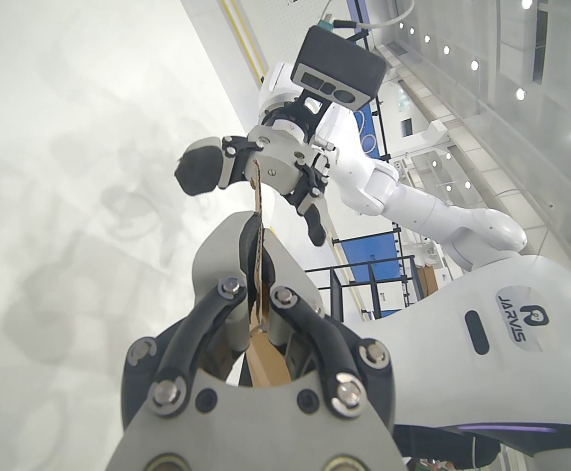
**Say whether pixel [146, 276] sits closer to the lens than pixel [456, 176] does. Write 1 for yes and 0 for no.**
1

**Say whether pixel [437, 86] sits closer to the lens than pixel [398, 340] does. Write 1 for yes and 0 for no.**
0

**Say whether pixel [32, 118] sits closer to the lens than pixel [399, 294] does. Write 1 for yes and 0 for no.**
1

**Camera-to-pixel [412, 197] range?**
0.520 metres

